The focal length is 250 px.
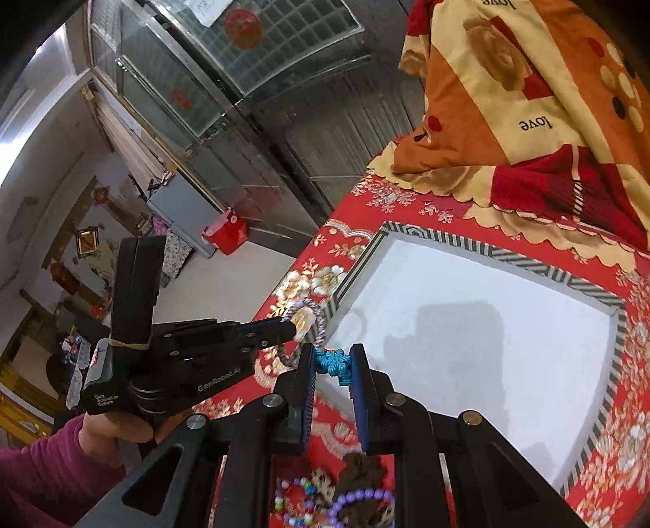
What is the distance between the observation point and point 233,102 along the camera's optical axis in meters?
0.813

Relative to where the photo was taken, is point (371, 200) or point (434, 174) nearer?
point (434, 174)

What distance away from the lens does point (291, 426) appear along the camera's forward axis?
7.3 cm

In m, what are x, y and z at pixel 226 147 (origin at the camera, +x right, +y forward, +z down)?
(-0.588, 1.207, -0.824)

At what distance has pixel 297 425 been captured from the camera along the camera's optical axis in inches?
2.88

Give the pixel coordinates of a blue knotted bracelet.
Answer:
[331, 360]

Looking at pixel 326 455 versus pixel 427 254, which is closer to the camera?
pixel 326 455

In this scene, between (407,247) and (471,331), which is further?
(407,247)

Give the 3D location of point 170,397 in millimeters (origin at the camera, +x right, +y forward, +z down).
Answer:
(-87, 109, 60)

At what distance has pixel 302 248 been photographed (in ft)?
5.974

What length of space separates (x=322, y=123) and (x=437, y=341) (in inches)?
32.52

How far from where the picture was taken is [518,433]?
151 millimetres

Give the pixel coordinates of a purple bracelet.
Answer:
(356, 496)

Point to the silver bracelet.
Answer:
(319, 315)

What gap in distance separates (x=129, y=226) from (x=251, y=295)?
4574mm

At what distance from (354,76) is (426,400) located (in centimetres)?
74.5

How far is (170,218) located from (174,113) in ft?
4.476

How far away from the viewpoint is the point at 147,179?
239.9 centimetres

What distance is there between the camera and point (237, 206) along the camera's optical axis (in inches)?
85.47

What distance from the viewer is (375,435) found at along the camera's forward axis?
0.068m
